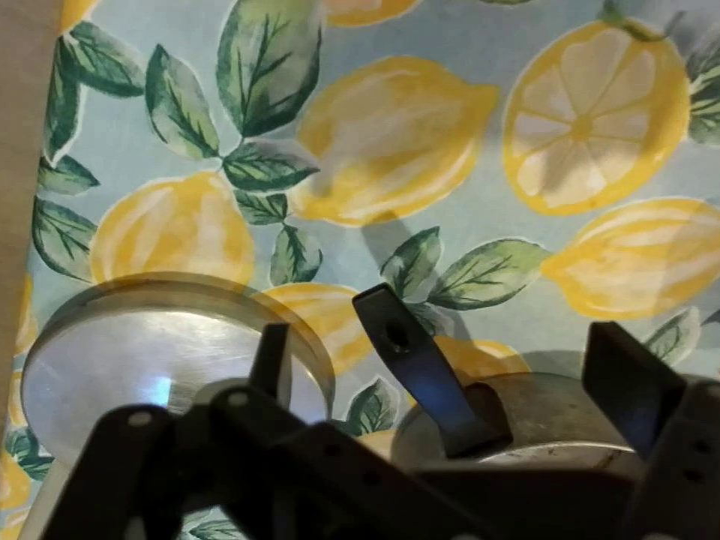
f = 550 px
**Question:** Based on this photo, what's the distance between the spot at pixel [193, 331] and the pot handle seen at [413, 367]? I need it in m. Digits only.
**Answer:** 0.096

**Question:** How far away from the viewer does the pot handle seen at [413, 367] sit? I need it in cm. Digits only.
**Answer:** 21.9

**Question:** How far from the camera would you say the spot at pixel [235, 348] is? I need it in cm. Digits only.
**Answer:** 24.4

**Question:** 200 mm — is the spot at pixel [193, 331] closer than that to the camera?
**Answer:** Nope.

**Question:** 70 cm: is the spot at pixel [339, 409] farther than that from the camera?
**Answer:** Nope.

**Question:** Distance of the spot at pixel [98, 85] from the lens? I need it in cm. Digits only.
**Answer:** 19.8

